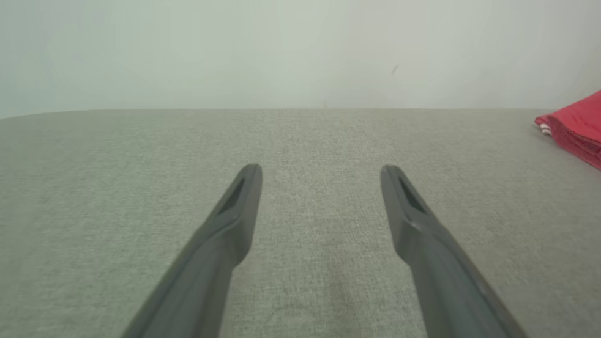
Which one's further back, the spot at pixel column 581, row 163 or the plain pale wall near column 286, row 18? the plain pale wall near column 286, row 18
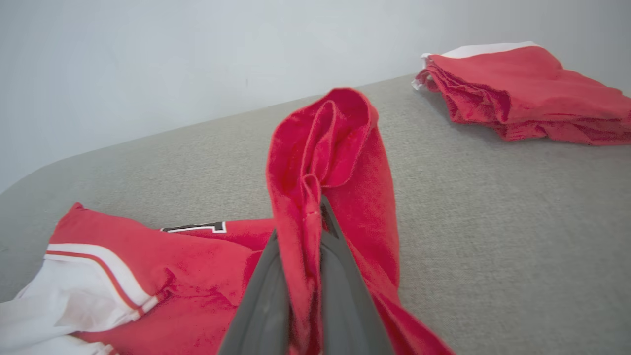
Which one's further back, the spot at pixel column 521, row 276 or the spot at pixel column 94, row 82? the spot at pixel column 94, row 82
